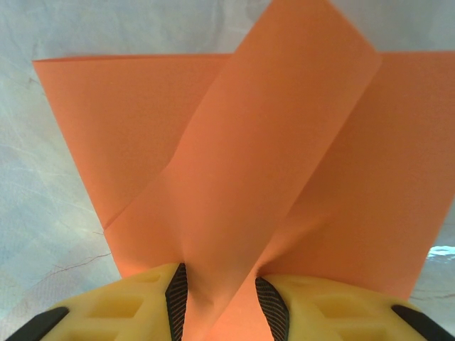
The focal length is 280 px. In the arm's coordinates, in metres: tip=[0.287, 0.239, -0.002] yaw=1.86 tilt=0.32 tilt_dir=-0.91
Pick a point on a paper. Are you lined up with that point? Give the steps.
Paper: at (245, 163)
Spot straight below the gripper: (228, 276)
Offset right in the picture ≈ 0.004 m
Offset up in the picture ≈ 0.047 m
Picture right, in the arm's axes = (cos(yaw), sin(yaw)) = (cos(1.86), sin(1.86)) = (-0.285, 0.958)
Picture up, in the arm's axes = (-sin(yaw), cos(yaw)) = (-0.958, -0.285)
Move = offset right × picture right + offset up × picture up = 0.004 × (-0.285, 0.958) + 0.047 × (-0.958, -0.285) = (-0.046, -0.010) m
Target = tip + move = (0.287, 0.239) + (-0.046, -0.010) = (0.241, 0.229) m
Distance to move = √((-0.046)² + (-0.010)²) = 0.047 m
Lined up (within 0.02 m)? 0.047 ≥ 0.02, so no
